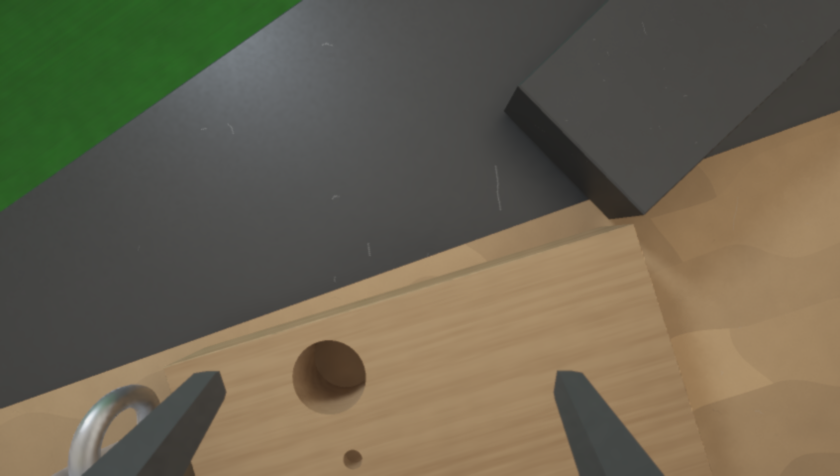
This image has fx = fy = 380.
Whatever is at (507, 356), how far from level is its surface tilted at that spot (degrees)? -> 0°
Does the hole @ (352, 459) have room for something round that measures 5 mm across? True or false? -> true
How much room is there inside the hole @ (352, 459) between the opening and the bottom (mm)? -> 5 mm
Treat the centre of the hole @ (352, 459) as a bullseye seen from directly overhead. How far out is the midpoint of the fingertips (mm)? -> 68 mm
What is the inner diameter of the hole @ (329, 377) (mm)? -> 33 mm
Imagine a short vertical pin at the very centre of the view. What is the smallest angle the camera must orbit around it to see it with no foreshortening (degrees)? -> 88°
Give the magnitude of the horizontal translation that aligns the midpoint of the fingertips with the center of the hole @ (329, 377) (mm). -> 44 mm
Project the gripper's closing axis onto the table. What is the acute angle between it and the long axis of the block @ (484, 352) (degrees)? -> 16°
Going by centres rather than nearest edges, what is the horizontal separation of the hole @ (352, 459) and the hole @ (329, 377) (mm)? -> 37 mm
